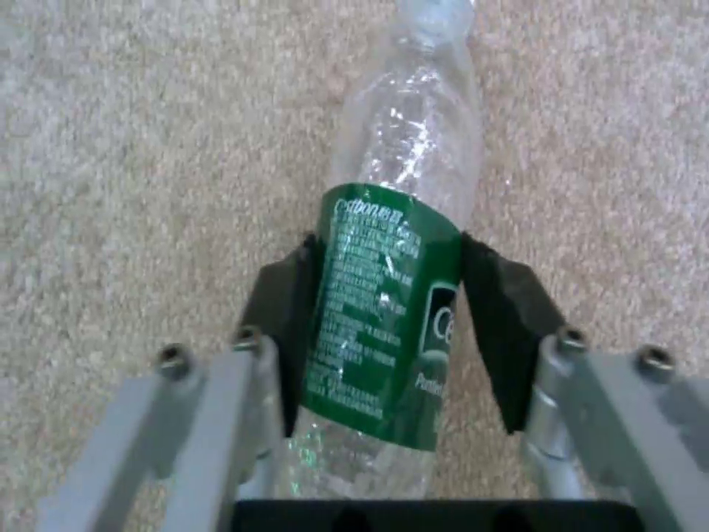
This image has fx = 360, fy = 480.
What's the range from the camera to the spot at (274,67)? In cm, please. 16.6
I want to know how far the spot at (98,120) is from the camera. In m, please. 0.157
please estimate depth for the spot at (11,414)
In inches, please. 5.5
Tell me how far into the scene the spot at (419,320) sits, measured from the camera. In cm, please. 11.8
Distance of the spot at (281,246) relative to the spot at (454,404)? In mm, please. 92
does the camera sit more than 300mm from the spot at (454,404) No.
